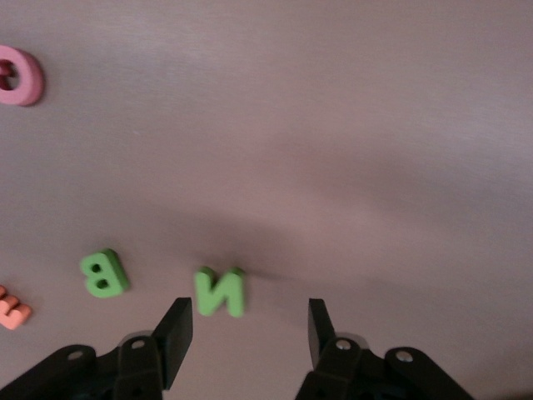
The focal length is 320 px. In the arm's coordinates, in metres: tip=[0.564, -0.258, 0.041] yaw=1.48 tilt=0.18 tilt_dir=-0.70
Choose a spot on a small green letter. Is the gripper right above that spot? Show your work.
Small green letter: at (106, 281)
Spot straight below the gripper: (261, 281)
Error right in the picture ≈ -0.108 m
Error up in the picture ≈ -0.004 m
Picture right, in the arm's axes = (cos(yaw), sin(yaw)) = (cos(1.48), sin(1.48)) = (0.091, 0.996)
Picture up, in the arm's axes = (-sin(yaw), cos(yaw)) = (-0.996, 0.091)
Move = error right · picture right + error up · picture up = -0.108 · (0.091, 0.996) + (-0.004) · (-0.996, 0.091) = (-0.006, -0.108) m
New position = tip + move = (0.564, -0.258) + (-0.006, -0.108) = (0.558, -0.366) m
Distance to move = √((-0.006)² + (-0.108)²) = 0.108 m
Lined up (within 0.02 m)? 0.108 ≥ 0.02, so no
